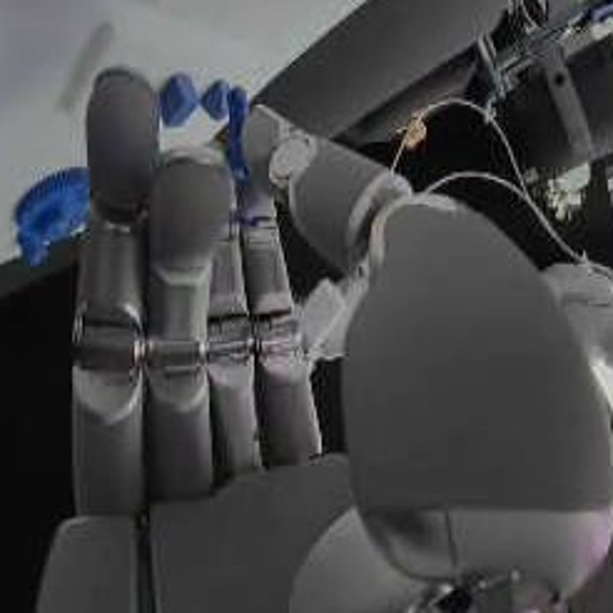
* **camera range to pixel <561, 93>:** 0.793 m.
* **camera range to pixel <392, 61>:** 0.386 m.
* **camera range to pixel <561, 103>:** 0.807 m.
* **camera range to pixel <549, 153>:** 0.939 m.
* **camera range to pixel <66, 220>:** 0.193 m.
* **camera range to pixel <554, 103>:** 0.842 m.
